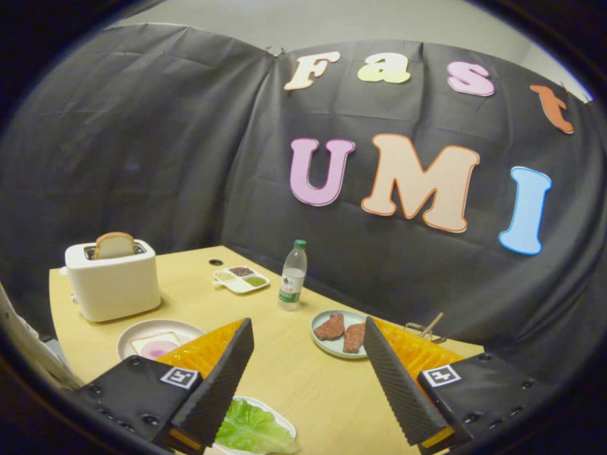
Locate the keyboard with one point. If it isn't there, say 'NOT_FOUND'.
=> NOT_FOUND
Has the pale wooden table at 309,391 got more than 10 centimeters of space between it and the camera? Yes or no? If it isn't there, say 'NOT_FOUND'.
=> yes
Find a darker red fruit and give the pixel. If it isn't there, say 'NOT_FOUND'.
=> NOT_FOUND
